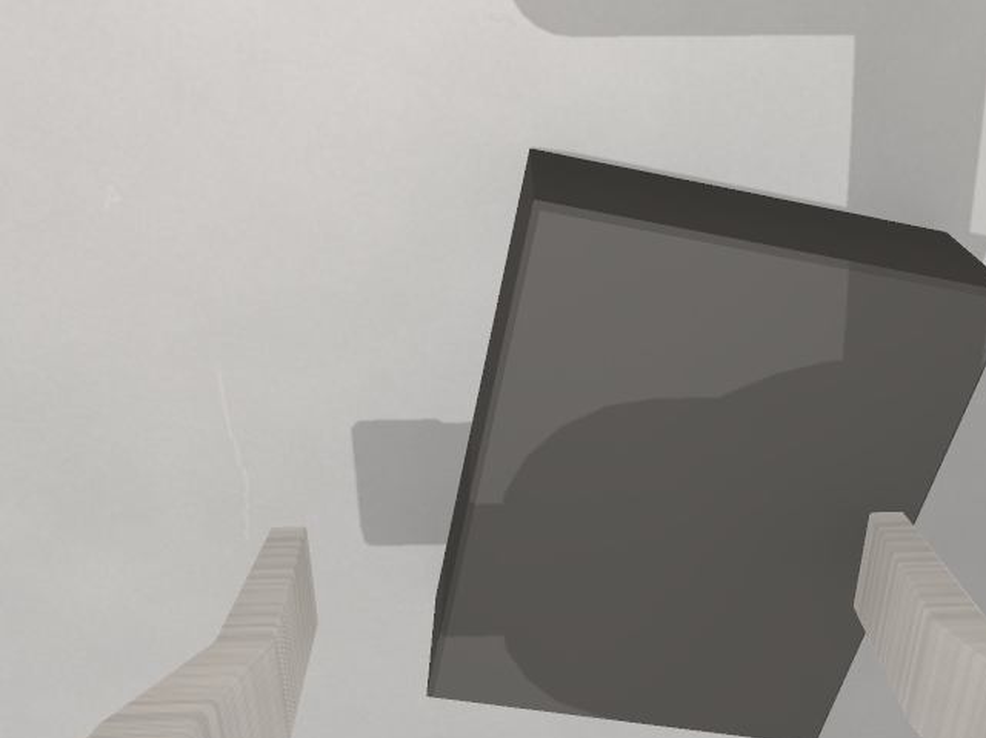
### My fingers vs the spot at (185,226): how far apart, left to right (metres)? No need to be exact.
0.05 m left

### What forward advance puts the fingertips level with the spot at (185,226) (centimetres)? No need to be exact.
3 cm

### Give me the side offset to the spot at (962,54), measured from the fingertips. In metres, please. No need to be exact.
0.05 m right

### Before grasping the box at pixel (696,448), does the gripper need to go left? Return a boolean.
false

